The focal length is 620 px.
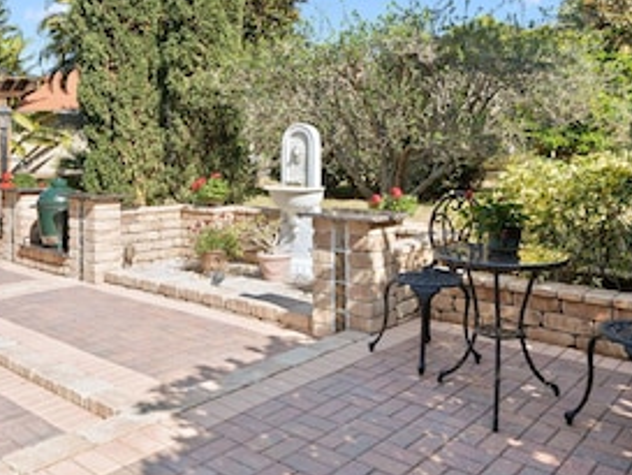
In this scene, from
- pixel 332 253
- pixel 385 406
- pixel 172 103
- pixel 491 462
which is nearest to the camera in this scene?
pixel 491 462

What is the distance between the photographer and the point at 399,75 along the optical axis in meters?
12.3

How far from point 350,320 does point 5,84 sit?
339 inches

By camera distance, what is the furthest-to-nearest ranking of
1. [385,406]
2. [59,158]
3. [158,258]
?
[59,158] → [158,258] → [385,406]

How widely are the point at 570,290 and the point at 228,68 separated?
8.57m

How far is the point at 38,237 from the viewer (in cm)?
898

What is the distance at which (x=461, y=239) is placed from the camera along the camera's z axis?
16.2ft

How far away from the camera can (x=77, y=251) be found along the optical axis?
769 centimetres

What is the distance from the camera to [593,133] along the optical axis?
1412 cm

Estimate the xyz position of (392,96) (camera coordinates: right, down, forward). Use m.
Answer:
(1.52, -2.90, 12.22)

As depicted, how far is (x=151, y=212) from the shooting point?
828cm

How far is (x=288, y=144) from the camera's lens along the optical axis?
8.31 meters

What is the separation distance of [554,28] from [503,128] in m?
2.24

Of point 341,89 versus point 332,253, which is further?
point 341,89

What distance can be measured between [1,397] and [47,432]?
708 mm

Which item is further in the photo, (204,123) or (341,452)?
(204,123)

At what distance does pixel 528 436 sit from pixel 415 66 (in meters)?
9.76

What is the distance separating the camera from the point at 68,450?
10.6 ft

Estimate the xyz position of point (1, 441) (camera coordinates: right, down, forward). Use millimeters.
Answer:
(-1783, 1120, 3614)

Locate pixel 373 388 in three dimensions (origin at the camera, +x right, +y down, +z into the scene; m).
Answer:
(0.36, 0.92, 4.11)

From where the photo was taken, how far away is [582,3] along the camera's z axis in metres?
18.5

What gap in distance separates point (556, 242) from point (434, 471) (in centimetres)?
293
